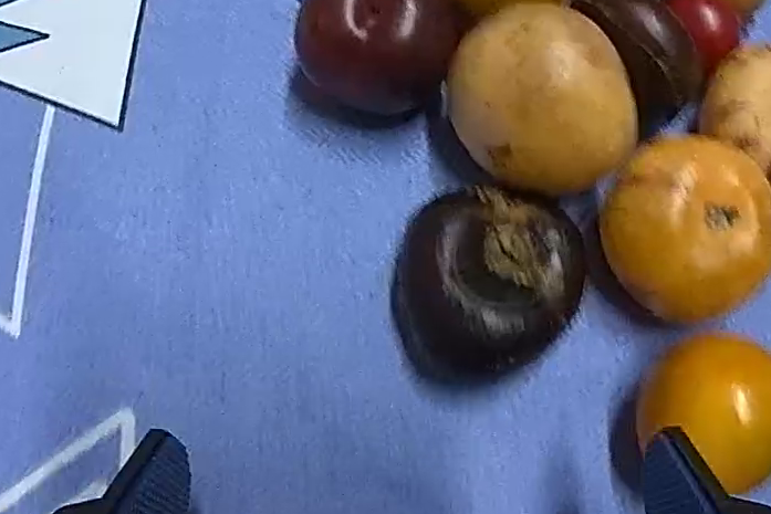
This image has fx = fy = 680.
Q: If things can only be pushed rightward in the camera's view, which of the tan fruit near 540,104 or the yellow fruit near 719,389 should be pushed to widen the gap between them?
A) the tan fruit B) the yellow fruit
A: B
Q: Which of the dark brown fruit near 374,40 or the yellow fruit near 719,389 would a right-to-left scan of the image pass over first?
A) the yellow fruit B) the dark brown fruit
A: A
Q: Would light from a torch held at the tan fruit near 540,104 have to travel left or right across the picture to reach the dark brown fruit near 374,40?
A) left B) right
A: A
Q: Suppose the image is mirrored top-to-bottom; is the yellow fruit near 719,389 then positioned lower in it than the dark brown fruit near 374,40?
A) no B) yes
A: A
